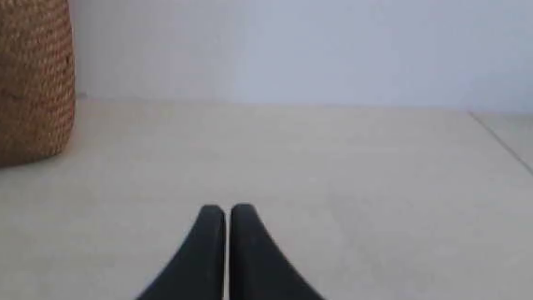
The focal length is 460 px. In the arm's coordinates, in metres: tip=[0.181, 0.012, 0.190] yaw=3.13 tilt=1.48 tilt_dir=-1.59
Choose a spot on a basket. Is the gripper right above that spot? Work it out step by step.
Basket: at (1, 49)
Going straight down, the gripper lands: below the picture
Offset right in the picture ≈ -0.220 m
Offset up in the picture ≈ 0.346 m
Picture right, in the arm's axes = (cos(yaw), sin(yaw)) = (cos(3.13), sin(3.13)) = (-1.000, 0.012)
Picture up, in the arm's axes = (-sin(yaw), cos(yaw)) = (-0.012, -1.000)
Move = offset right · picture right + offset up · picture up = -0.220 · (-1.000, 0.012) + 0.346 · (-0.012, -1.000) = (0.216, -0.349) m
Target = tip + move = (0.181, 0.012) + (0.216, -0.349) = (0.397, -0.337) m
Distance to move = √(0.216² + (-0.349)²) = 0.410 m
Lined up (within 0.02 m)? 0.410 ≥ 0.02, so no
